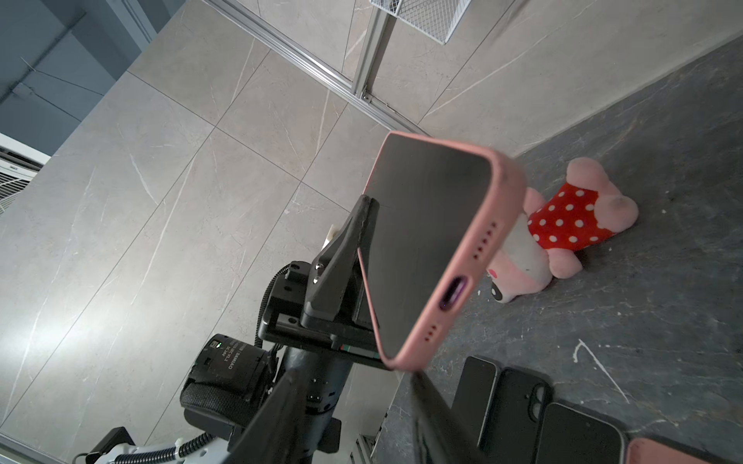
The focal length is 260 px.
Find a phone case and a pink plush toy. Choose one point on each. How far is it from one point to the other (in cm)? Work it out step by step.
Phone case: at (522, 390), depth ~ 32.3 cm
Pink plush toy: at (589, 211), depth ~ 30.5 cm
Difference in the image plane ~ 21.7 cm
Depth difference = 32.3 - 30.5 = 1.8 cm
Distance = sqrt(difference in the image plane**2 + depth difference**2) = sqrt(21.7**2 + 1.8**2) = 21.8 cm
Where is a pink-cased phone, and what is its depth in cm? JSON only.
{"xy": [499, 210], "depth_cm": 6.4}
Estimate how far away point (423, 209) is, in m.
0.099
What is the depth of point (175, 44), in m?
0.677
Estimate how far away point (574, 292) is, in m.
0.329
